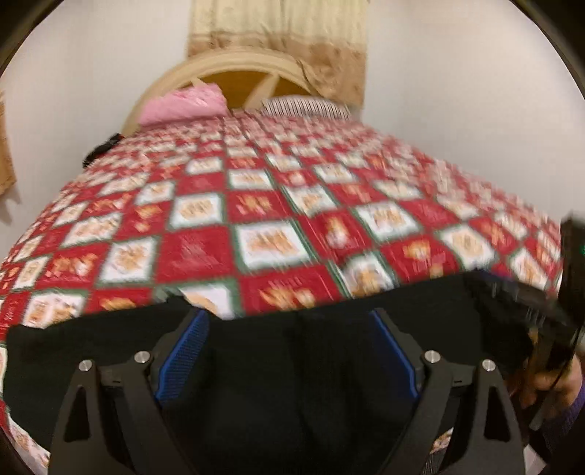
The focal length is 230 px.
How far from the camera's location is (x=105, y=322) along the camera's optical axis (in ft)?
0.51

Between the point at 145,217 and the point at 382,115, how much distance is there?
7.012 feet

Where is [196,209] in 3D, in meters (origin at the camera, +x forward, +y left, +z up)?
(0.320, 0.137, 0.061)

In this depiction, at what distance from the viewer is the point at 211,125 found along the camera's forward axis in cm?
93.7

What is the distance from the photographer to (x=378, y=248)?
0.25 m

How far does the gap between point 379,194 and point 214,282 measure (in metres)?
0.31

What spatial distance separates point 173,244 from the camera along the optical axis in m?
0.26

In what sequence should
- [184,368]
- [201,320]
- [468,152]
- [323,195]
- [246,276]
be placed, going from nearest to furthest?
[184,368] → [201,320] → [246,276] → [323,195] → [468,152]

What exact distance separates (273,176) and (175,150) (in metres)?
0.43

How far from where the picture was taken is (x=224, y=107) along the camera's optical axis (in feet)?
3.81

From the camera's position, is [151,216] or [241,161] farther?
[241,161]

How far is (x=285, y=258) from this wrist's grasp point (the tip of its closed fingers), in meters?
0.12

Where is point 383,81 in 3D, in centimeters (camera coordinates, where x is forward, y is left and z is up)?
(146.2, -87.7, 152.2)

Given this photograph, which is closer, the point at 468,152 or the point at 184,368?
the point at 184,368

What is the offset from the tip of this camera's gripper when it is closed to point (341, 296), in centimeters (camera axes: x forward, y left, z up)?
(8.1, -5.4, -1.0)

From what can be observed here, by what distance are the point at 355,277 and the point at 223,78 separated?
5.680ft

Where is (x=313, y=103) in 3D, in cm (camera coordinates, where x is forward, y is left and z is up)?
(130.9, -19.1, 101.1)

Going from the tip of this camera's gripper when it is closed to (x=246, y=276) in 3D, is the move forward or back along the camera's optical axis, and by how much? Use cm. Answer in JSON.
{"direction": "forward", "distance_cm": 9.8}

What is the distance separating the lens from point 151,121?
3.313 feet

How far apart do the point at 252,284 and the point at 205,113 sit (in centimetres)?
129.5

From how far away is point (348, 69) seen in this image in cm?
136.1

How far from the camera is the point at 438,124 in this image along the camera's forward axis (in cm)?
129.6

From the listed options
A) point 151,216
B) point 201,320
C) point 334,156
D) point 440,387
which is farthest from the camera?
point 334,156

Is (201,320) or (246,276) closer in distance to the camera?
(201,320)

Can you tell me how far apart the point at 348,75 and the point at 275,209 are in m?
1.83

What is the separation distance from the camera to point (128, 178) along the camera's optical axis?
44.4 cm

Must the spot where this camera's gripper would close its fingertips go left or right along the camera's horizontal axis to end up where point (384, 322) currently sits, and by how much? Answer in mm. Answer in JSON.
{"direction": "right", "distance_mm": 46}
